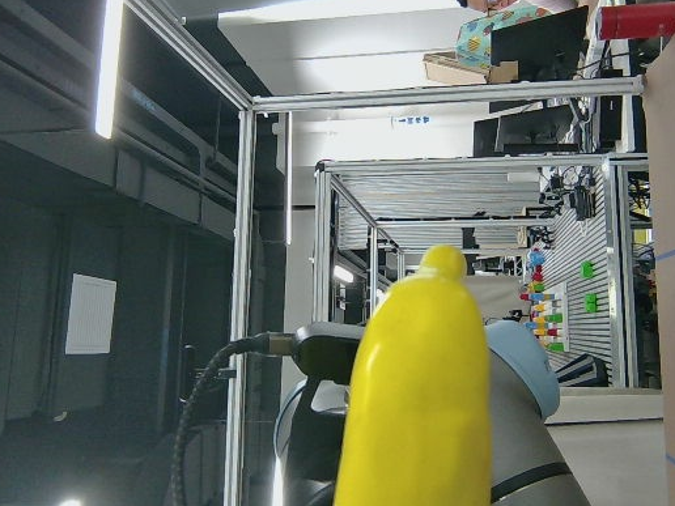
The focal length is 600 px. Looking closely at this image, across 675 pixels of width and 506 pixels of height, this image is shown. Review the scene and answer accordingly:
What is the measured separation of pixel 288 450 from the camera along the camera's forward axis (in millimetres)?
293

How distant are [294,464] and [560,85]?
49.11 inches

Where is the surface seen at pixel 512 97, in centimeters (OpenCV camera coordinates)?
(39.9, -35.6, 135.6)

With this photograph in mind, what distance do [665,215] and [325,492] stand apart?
1142mm

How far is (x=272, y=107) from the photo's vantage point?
1.452 m

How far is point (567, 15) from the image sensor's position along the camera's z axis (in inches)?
76.75

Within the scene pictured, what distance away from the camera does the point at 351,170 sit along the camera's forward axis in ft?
7.396

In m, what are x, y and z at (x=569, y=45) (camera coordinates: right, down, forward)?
(0.805, -0.722, 2.048)

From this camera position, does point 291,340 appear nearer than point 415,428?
No

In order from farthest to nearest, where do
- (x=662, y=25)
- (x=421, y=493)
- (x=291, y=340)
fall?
(x=662, y=25)
(x=291, y=340)
(x=421, y=493)

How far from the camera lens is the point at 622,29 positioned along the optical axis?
1148 millimetres

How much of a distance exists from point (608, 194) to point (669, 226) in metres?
0.719

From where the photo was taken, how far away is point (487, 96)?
4.484ft

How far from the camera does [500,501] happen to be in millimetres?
291

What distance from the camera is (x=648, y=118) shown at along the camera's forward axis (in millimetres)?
1277

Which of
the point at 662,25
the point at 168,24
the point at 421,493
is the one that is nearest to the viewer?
the point at 421,493

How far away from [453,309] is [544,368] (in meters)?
0.304

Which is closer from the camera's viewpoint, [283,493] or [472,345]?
[472,345]

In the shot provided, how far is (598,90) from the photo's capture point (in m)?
1.303

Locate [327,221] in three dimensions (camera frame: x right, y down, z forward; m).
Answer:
(-0.033, -0.109, 2.092)

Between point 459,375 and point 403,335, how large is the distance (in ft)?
0.052

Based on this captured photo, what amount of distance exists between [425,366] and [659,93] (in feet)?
4.193

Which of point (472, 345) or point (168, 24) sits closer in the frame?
point (472, 345)
